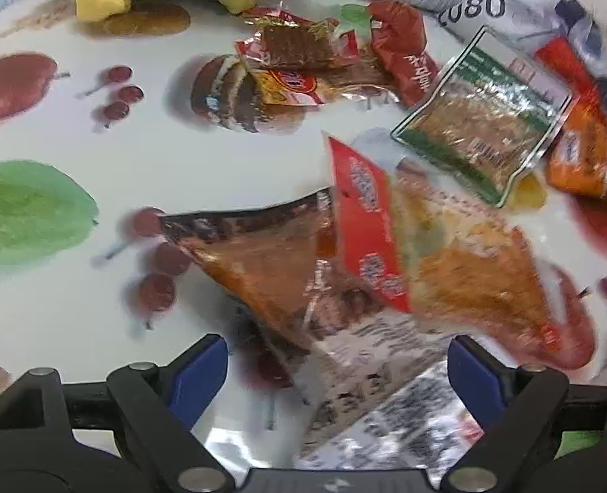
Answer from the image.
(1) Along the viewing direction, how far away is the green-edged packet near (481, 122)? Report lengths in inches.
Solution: Approximately 12.6in.
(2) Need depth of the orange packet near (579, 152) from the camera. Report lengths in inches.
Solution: That's 13.5in.
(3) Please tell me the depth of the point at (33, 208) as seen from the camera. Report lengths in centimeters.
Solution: 20.7cm, roughly.
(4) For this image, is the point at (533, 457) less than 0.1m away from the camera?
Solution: yes
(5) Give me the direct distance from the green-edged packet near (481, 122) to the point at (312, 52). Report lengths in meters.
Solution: roughly 0.142m
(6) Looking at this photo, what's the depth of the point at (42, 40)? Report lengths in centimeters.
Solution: The camera is 29.4cm from the point at (42, 40).
